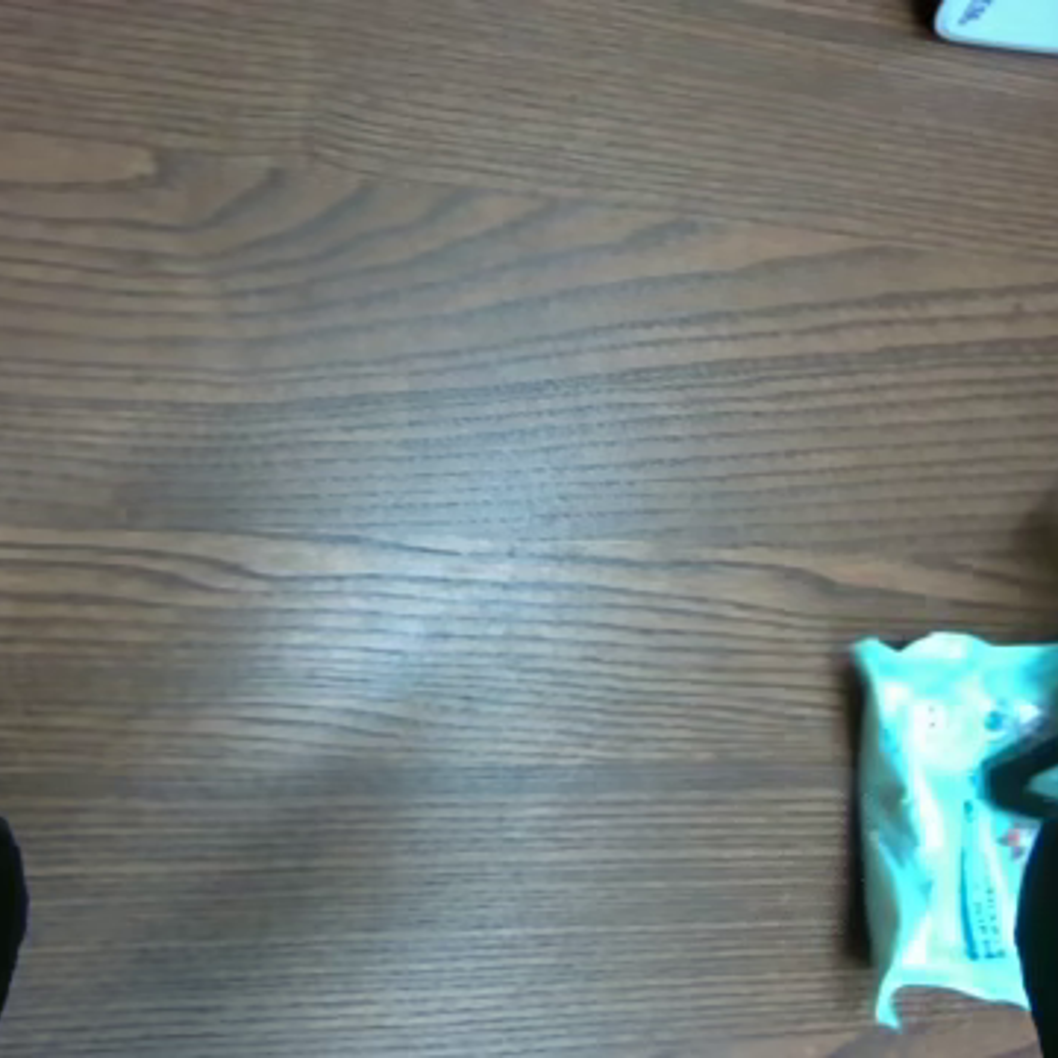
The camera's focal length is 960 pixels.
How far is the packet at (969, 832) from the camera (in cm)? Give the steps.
Actual size ≈ 12.2 cm
Edges: (966, 635), (973, 994)
Size in pixels = √((973 − 966)² + (994 − 635)²) = 359 px
Depth = focal length × actual size / size in pixels = 960 × 12.2 / 359 = 32.6 cm
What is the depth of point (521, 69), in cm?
33.4
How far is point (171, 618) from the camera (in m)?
0.285
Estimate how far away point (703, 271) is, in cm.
34.1
